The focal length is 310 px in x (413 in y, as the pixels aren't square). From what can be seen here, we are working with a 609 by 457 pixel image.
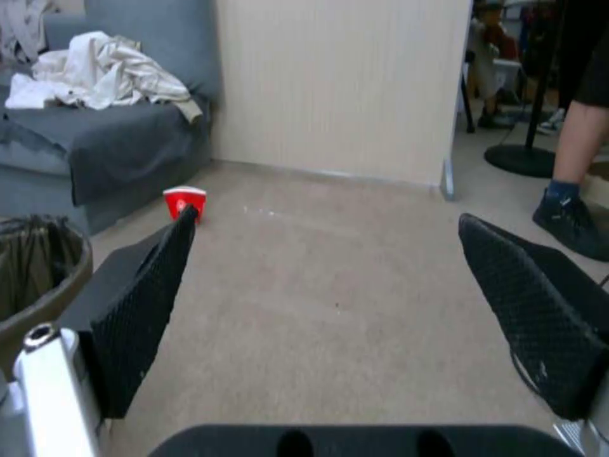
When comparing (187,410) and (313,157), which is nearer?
(187,410)

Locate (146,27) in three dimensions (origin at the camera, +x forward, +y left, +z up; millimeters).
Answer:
(1360, 717, 671)

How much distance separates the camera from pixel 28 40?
5.084ft

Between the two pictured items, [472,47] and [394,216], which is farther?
[472,47]

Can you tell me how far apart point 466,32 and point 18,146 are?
5.356 feet

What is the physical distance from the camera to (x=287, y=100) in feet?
4.858

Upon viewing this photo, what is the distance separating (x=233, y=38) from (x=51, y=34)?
37.07 inches

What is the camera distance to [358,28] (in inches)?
51.92

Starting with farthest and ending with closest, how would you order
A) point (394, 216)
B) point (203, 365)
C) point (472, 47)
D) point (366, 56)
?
point (472, 47), point (366, 56), point (394, 216), point (203, 365)

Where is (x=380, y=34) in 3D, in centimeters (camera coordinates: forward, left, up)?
(130.4, -30.4, 61.5)

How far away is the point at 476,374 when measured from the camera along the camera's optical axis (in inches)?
24.88

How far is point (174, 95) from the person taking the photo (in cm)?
131.8

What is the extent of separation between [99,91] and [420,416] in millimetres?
1399

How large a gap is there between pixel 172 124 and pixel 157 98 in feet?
0.364

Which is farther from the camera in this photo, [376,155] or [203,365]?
[376,155]

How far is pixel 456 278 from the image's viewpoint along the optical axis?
2.928 ft

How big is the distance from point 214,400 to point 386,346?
0.368m

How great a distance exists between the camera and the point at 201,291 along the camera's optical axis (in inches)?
32.93

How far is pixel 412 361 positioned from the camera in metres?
0.659

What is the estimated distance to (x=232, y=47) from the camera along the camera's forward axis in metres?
1.469

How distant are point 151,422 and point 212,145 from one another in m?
1.271

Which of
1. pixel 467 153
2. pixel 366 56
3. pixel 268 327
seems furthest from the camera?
pixel 467 153

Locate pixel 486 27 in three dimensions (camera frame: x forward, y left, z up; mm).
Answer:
(2206, -1272, 1083)
